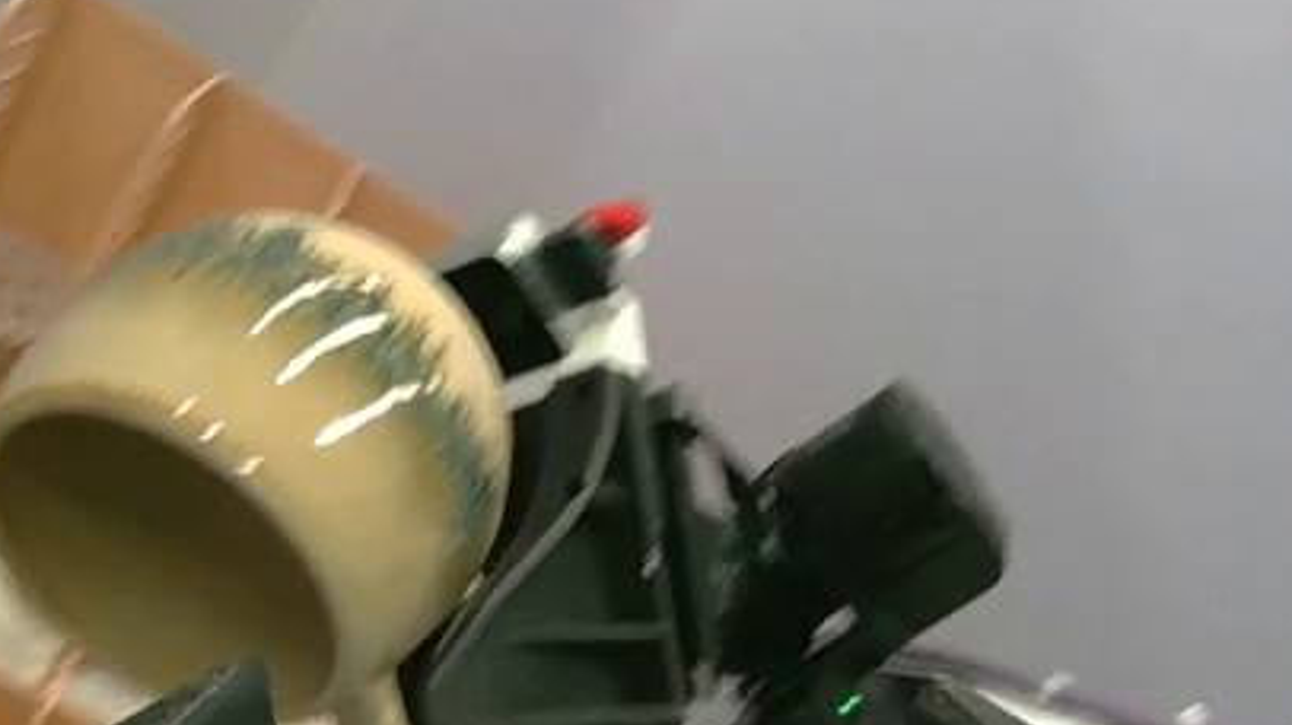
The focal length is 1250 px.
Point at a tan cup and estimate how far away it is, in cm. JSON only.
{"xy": [243, 459], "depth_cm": 20.8}
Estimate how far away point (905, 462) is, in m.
0.368
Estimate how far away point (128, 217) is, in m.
0.626
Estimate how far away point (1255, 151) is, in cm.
62.1
